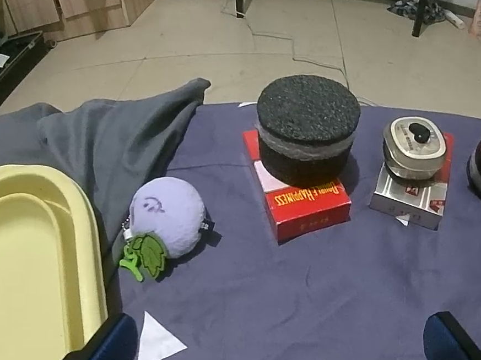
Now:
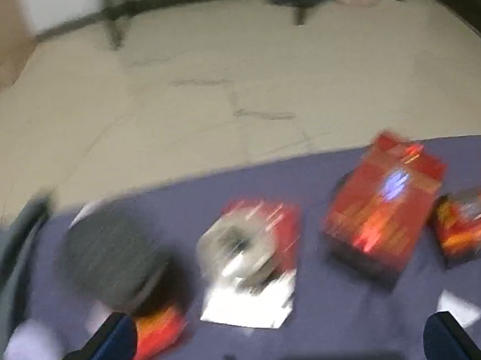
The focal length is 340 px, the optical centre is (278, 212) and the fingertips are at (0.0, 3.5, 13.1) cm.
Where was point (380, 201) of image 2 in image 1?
out of view
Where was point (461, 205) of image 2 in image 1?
out of view
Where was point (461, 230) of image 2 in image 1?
out of view
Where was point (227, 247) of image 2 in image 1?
[411, 136]
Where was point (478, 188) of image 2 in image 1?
out of view
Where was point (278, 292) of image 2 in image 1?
[432, 196]
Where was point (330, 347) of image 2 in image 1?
[466, 258]
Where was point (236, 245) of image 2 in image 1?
[415, 138]
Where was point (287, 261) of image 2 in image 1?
[445, 171]
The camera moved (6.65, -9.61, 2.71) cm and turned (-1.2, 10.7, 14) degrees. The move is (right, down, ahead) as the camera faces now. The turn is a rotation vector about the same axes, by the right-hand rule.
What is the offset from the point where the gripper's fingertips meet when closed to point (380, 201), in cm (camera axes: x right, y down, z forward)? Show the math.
Match in image 1: out of view, so can't triangulate
Depth by eye ≈ 19.5 cm
Right of the camera ≈ 6.1 cm
Down from the camera ≈ -0.7 cm
Offset = (right, down, depth) - fingertips = (6.1, -0.7, 19.5) - (0.0, 3.5, 13.1) = (6.1, -4.2, 6.4) cm
Would the fingertips close on that exact spot? no
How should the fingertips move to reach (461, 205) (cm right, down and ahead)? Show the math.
Match in image 1: out of view, so can't triangulate
Depth by eye ≈ 24.9 cm
Right of the camera ≈ 15.0 cm
Down from the camera ≈ -0.6 cm
Offset = (right, down, depth) - fingertips = (15.0, -0.6, 24.9) - (0.0, 3.5, 13.1) = (15.0, -4.1, 11.8) cm
Would the fingertips close on that exact spot? no
